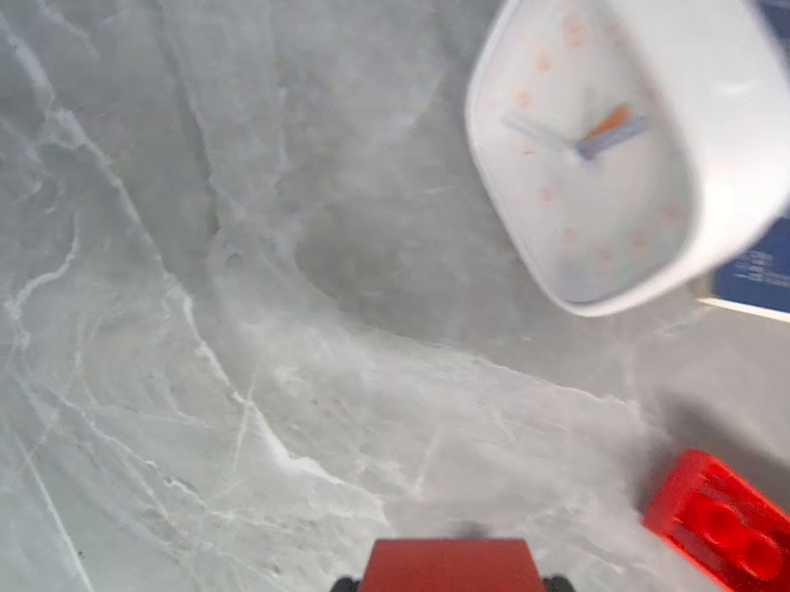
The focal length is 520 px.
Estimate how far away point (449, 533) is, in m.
0.188
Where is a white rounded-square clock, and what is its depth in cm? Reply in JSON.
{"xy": [639, 125], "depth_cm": 13.4}
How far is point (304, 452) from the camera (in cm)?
18.9
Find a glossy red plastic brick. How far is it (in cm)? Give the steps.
Location: (717, 521)
Edge pixels: (706, 573), (767, 498)
Span in the image = sqrt((767 - 706)^2 + (573 - 498)^2) = 97 px
True span ≈ 3.1 cm
Distance from the camera = focal length * true span / span in the image = 520 * 3.1 / 97 = 16.6 cm
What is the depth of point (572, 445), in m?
0.195
